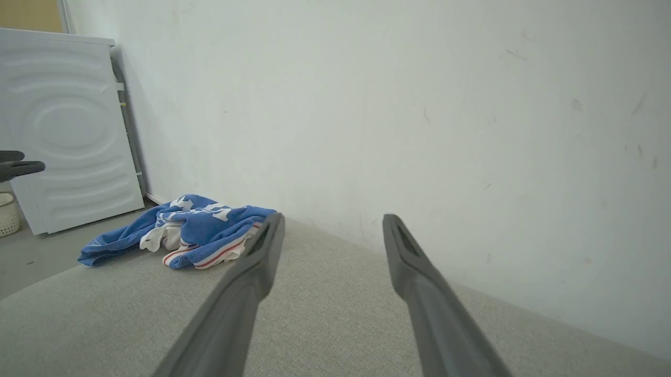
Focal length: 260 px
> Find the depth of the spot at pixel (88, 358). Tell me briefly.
Approximately 24.1cm.
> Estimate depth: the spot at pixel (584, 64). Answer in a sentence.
It's roughly 31.5cm from the lens.
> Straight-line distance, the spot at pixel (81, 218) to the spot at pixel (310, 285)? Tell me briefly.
About 157.8cm, straight-line.
